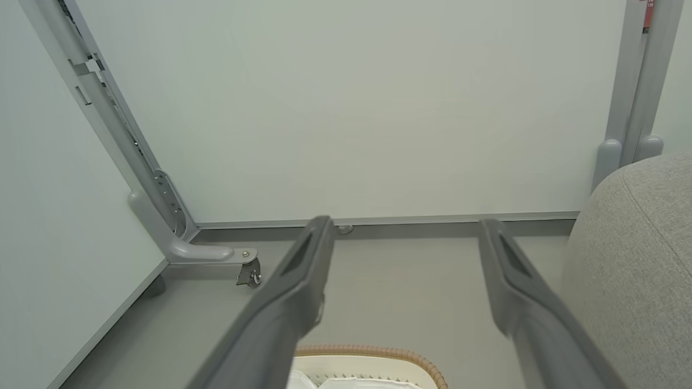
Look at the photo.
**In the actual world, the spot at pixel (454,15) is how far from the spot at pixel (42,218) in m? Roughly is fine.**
0.79

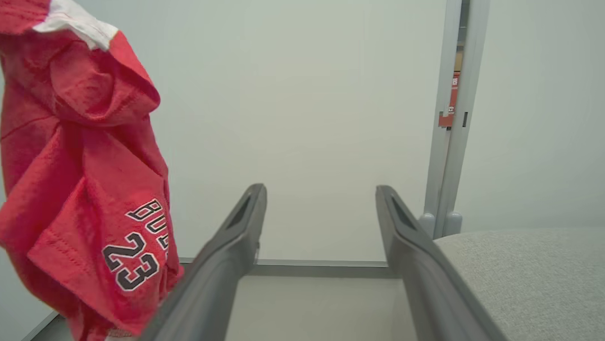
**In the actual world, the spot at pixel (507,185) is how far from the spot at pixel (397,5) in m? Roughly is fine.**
0.52

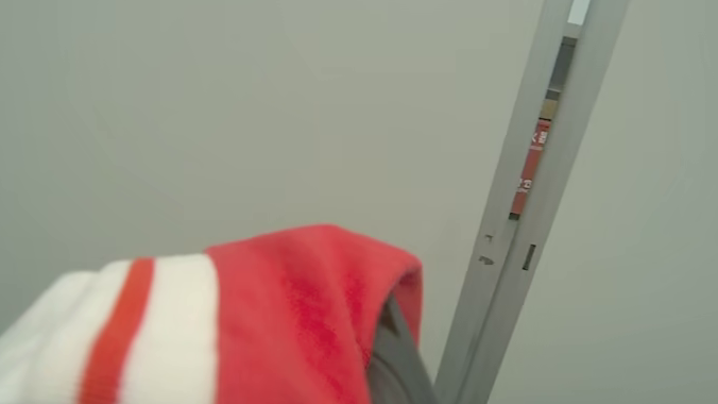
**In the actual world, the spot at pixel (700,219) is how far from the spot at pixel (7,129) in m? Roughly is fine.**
0.87

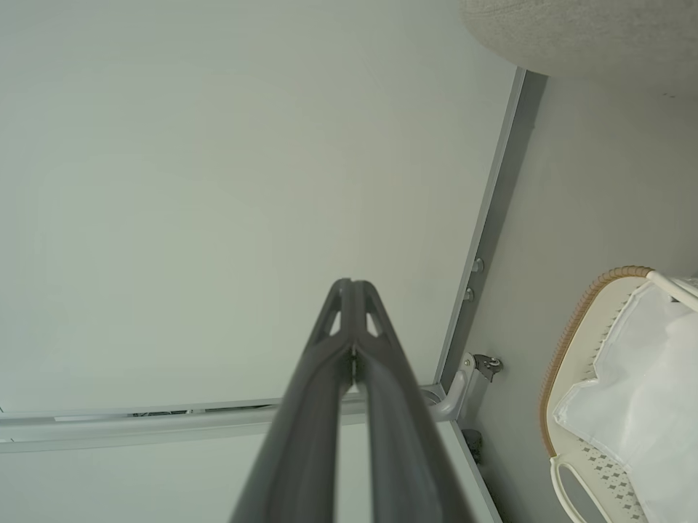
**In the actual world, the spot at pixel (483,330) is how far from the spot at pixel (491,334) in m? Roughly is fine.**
0.04

